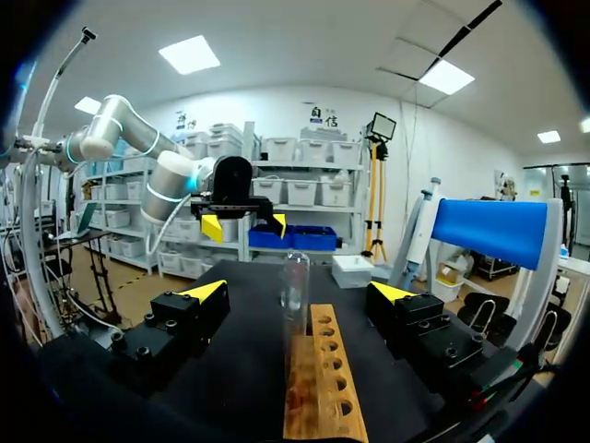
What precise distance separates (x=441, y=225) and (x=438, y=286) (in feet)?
6.591

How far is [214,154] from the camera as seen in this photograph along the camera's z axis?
6.054 ft

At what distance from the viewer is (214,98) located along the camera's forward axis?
229.6cm

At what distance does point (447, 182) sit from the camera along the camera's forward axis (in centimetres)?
234.2

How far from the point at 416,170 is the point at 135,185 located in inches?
150.79

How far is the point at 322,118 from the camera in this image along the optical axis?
7.576ft

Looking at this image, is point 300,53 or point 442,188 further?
point 442,188

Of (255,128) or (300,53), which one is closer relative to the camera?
(300,53)

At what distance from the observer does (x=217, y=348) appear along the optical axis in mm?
256

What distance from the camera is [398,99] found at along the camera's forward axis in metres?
2.276

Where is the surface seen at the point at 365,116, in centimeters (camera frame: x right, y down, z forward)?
(90.7, -134.4, 230.3)

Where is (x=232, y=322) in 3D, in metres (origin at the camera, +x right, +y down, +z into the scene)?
(-0.137, 0.222, 0.343)

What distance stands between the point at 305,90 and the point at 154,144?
2.378 metres

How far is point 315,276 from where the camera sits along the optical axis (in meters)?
0.631

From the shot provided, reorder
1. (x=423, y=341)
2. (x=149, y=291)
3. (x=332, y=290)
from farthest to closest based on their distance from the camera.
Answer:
(x=149, y=291) > (x=332, y=290) > (x=423, y=341)

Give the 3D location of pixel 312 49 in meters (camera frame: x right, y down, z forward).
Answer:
(0.140, -1.776, 1.517)

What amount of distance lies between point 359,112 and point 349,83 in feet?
1.424

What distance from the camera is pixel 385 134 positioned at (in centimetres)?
158.6

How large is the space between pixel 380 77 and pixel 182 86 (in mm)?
2760

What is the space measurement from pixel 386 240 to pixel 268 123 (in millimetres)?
2185

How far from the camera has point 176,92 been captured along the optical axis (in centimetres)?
213.2

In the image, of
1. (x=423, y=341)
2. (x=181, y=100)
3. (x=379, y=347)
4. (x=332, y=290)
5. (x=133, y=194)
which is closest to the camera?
(x=423, y=341)
